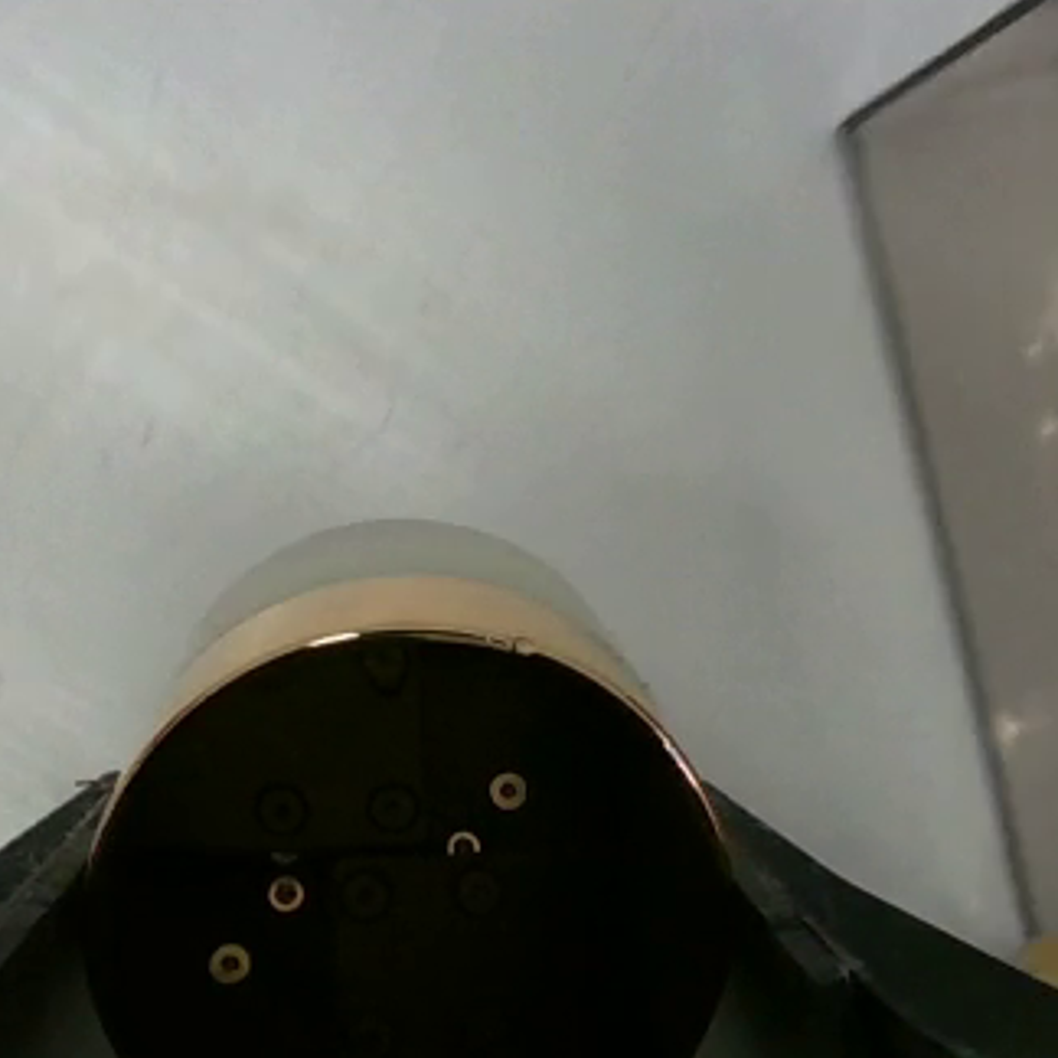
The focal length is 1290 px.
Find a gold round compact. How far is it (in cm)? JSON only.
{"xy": [409, 893], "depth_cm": 11.1}
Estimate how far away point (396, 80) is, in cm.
22.2
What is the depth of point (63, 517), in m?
0.223
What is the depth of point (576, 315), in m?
0.230
